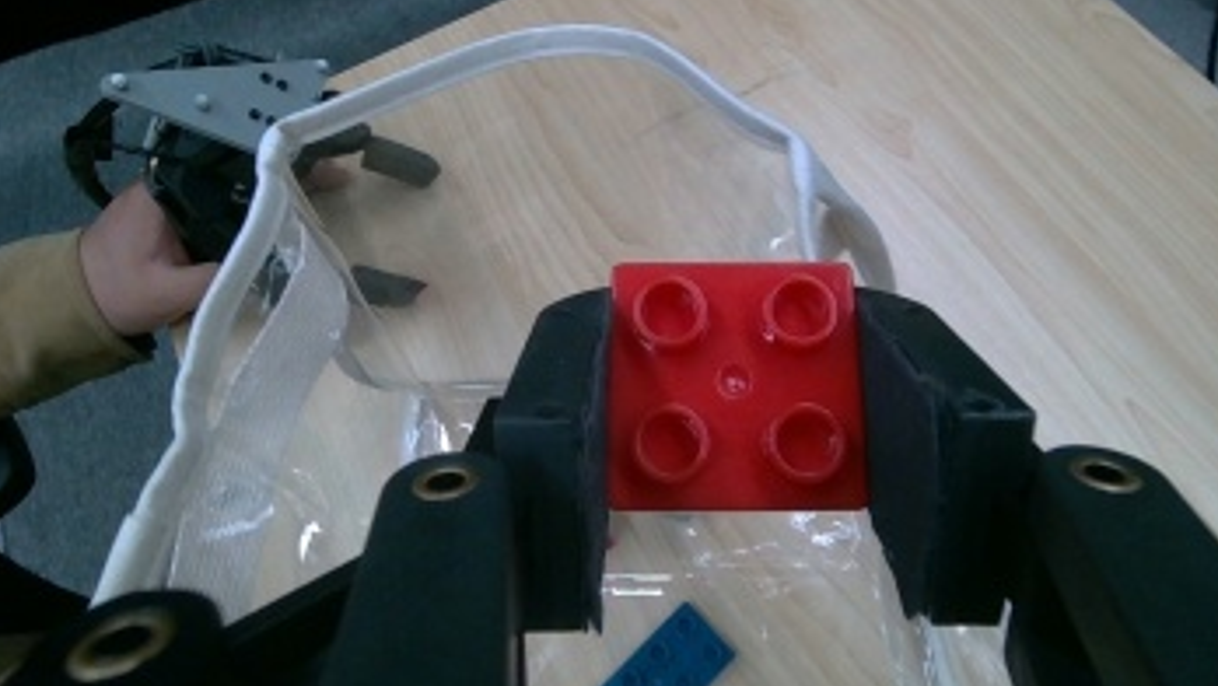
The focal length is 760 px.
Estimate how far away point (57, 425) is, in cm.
111.2
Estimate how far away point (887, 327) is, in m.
0.09
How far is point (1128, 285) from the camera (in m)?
0.40
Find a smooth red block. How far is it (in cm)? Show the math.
Location: (733, 376)
Endpoints: (736, 264), (736, 509)
Apparent span = 509 - 264 = 245 px
Physical span ≈ 3.2 cm
Depth = focal length × physical span / apparent span = 760 × 3.2 / 245 = 9.9 cm
